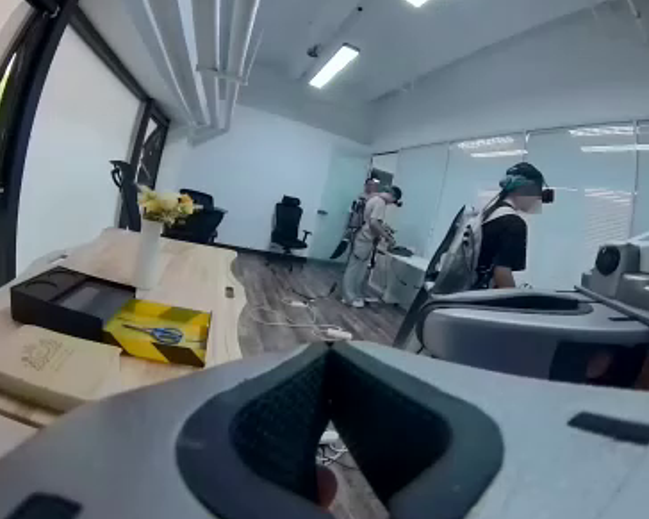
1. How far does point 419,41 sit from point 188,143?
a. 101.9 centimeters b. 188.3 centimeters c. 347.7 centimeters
c. 347.7 centimeters
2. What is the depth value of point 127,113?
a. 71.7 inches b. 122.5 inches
a. 71.7 inches
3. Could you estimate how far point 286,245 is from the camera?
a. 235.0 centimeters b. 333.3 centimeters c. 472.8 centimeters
c. 472.8 centimeters
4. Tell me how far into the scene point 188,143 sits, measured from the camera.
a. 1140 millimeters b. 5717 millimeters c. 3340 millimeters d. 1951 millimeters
c. 3340 millimeters
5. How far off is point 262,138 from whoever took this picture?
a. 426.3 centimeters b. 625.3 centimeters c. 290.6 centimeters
a. 426.3 centimeters
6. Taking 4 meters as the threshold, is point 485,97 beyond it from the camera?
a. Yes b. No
b. No
